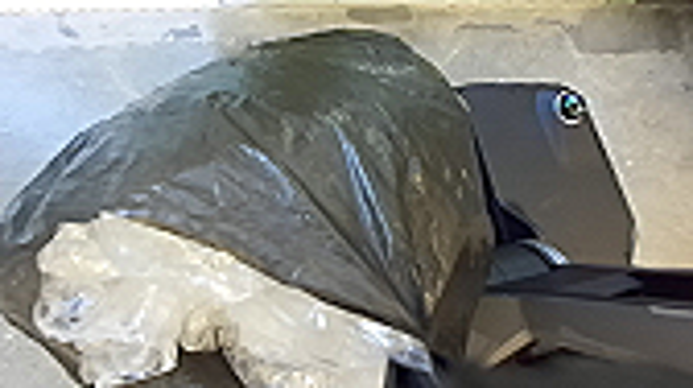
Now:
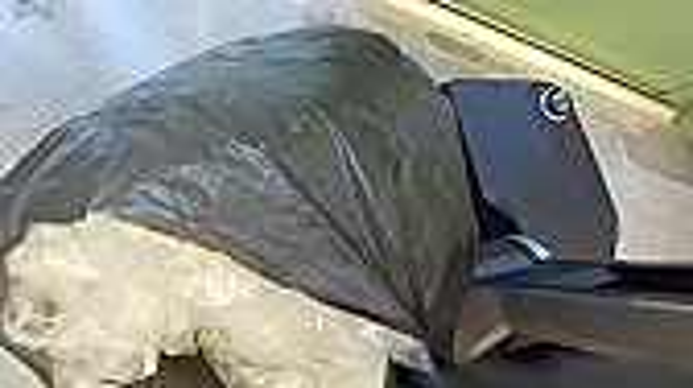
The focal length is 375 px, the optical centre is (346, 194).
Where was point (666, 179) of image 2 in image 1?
[621, 55]
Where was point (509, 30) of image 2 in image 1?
out of view
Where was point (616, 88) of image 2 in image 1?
out of view
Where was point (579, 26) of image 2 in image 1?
out of view
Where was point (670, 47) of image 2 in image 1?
out of view
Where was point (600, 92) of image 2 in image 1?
out of view
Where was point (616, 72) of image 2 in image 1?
out of view
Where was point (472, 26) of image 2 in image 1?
out of view
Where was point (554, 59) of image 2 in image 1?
out of view
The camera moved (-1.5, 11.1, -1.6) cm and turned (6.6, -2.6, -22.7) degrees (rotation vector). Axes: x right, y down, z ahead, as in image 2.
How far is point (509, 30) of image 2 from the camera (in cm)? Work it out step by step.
Same point in image 1: out of view, so can't triangulate
Depth: about 98.1 cm
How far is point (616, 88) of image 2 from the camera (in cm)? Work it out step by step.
Same point in image 1: out of view, so can't triangulate
Depth: about 109.6 cm
